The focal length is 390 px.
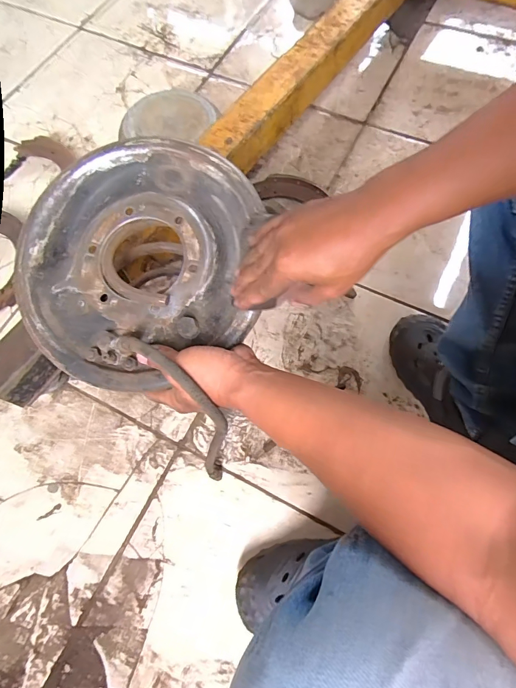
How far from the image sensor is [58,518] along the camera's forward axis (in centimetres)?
58.9

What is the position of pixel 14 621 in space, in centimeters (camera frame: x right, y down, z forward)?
(-33.7, 38.4, 54.3)

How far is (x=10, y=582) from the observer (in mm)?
559

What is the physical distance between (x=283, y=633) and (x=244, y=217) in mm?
349

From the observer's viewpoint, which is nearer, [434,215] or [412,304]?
[434,215]

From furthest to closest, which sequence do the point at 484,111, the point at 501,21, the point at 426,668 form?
the point at 501,21
the point at 484,111
the point at 426,668

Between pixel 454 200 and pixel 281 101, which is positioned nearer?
pixel 454 200

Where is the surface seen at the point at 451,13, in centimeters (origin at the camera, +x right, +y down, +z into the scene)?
(50.0, -85.2, 101.3)

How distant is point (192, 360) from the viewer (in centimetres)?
34.7

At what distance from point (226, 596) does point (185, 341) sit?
39.3 cm

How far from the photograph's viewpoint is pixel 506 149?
0.810ft

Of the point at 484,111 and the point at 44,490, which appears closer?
the point at 484,111

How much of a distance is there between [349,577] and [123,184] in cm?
42.7

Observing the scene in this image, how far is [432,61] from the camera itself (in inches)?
41.30

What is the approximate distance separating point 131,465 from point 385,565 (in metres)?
0.48

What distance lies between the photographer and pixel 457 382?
1.668ft

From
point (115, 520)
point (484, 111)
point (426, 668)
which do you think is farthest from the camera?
point (115, 520)

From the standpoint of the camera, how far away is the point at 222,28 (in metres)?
1.00

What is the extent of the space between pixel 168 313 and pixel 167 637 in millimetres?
455

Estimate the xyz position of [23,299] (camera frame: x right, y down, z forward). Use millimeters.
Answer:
(-244, -46, 409)

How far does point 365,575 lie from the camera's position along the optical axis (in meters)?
0.22

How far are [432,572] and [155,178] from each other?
438 mm

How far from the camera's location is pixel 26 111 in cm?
89.0
